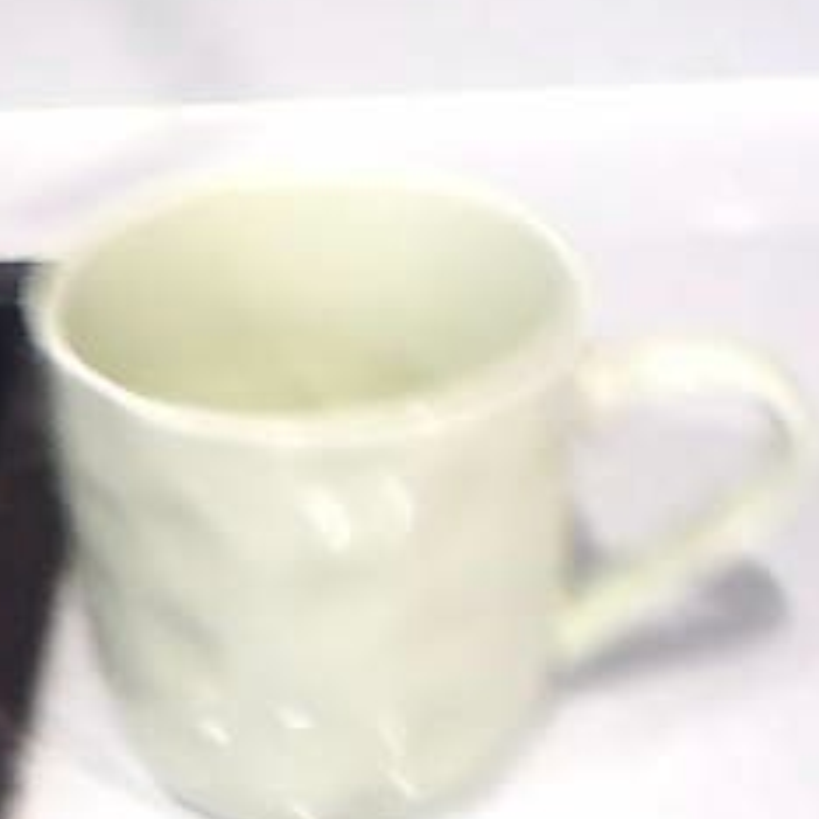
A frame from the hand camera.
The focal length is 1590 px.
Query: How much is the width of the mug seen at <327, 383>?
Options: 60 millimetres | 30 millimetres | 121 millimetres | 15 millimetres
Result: 121 millimetres
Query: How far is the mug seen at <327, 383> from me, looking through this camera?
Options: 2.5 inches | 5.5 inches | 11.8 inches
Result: 11.8 inches
